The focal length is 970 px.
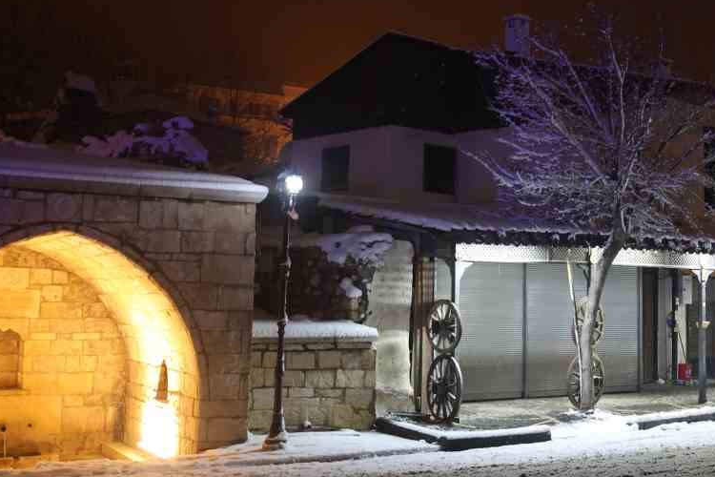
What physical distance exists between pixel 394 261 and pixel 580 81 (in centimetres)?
459

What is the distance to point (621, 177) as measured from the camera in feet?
52.8

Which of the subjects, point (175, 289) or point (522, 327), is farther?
point (522, 327)

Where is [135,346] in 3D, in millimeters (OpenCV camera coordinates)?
(-3463, 1675, 16039)

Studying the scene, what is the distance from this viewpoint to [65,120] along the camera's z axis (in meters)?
31.4

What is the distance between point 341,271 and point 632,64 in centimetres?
679

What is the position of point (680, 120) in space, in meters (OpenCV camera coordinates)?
(6.63, -2.40, 19.33)

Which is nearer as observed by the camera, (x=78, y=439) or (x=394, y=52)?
(x=78, y=439)

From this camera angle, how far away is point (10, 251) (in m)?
16.1

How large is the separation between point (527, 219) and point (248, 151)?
2694cm

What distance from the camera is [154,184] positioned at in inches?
501

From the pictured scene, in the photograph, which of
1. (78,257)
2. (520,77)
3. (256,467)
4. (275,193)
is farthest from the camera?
(275,193)

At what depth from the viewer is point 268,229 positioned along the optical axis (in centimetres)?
1796

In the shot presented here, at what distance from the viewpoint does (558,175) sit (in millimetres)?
16952

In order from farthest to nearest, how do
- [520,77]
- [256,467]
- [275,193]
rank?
[275,193]
[520,77]
[256,467]

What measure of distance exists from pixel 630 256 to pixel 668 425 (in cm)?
335

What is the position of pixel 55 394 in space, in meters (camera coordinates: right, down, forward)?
(-4.81, 2.47, 16.55)

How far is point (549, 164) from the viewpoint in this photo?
17.5 meters

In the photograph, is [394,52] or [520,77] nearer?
[520,77]

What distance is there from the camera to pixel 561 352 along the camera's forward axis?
19.8m

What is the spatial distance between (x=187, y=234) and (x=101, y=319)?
4459mm

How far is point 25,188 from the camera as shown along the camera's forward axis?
1215cm

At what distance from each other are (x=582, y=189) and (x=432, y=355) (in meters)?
3.81
